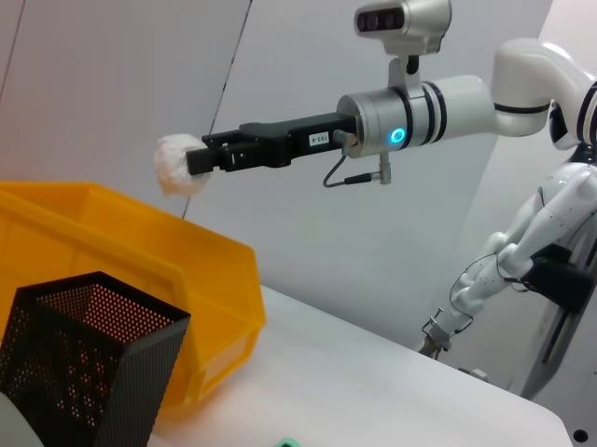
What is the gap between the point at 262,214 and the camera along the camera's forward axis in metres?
0.87

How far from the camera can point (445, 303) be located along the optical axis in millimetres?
2332

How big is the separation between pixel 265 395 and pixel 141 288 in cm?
18.0

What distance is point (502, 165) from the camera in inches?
91.62

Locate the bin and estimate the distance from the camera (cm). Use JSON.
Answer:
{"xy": [120, 247], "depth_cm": 40.5}

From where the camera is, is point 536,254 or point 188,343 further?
point 536,254

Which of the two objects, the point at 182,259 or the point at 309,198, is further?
the point at 309,198

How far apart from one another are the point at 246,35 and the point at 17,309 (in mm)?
640

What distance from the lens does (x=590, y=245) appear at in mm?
1892

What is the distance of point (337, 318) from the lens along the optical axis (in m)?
0.81

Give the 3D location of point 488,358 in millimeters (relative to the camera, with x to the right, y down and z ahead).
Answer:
(810, 552, 2363)

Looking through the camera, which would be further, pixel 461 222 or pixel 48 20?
pixel 461 222

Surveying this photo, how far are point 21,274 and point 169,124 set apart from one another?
36.3cm

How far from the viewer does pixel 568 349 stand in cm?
184.0

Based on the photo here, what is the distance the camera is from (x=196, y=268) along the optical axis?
0.53 metres

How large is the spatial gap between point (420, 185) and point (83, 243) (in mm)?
529

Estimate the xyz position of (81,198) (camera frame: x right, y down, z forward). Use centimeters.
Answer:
(-20.2, -2.6, 55.1)

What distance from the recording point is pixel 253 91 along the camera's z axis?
854 millimetres
